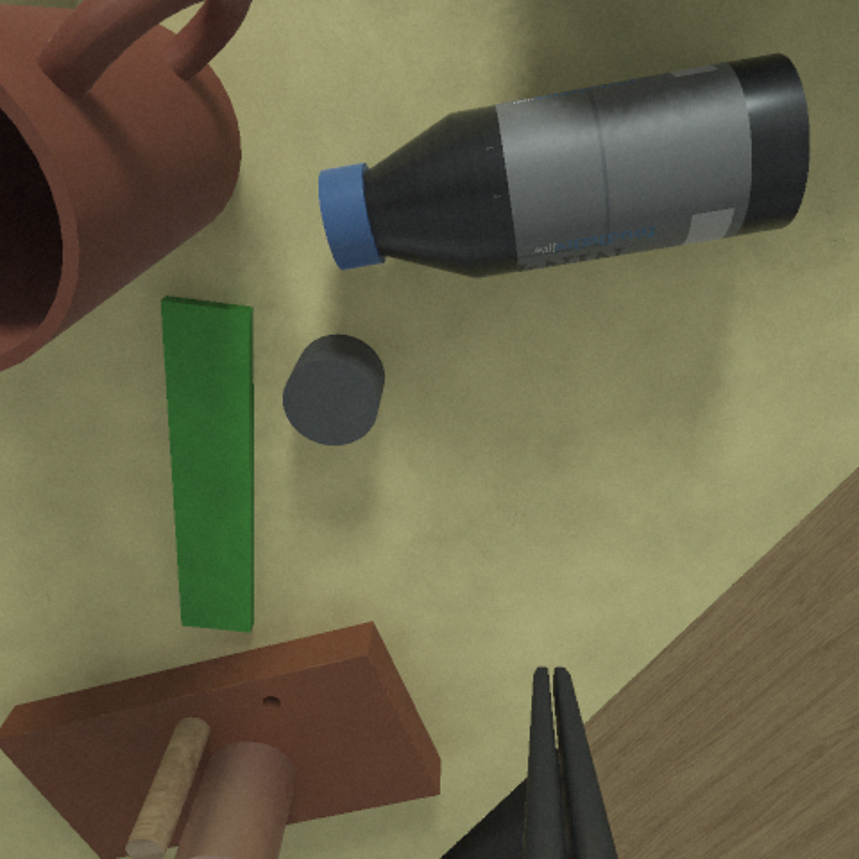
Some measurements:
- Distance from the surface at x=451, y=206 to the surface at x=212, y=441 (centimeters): 14.2
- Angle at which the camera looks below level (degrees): 61
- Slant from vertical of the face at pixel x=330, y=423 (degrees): 90
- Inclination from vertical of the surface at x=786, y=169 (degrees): 85
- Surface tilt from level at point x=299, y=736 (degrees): 0
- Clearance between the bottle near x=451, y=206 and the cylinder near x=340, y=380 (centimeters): 3.2
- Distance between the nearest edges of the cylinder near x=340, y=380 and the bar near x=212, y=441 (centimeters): 1.6
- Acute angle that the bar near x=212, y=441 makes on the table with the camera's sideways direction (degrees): 84
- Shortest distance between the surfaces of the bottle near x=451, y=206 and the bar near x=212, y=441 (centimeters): 4.6
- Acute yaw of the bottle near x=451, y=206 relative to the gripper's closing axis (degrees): 9
